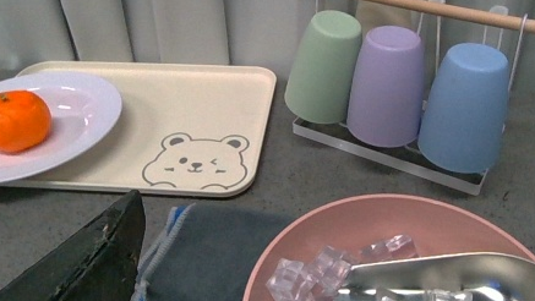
- How far does the metal scoop sit from the gripper fingertips? Tell me briefly.
- Looks like 251 mm.
